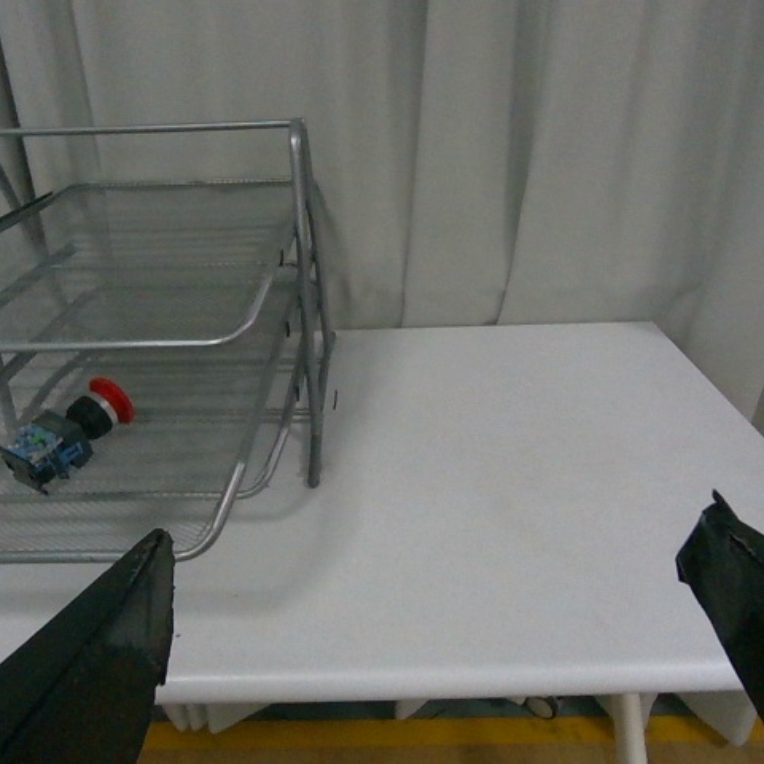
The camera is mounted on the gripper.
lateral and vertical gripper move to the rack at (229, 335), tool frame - Left by 8.8 centimeters / down by 10.1 centimeters
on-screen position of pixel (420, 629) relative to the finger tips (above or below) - Below
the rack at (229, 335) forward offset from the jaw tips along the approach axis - 28.8 centimeters
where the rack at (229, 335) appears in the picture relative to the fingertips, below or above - Above
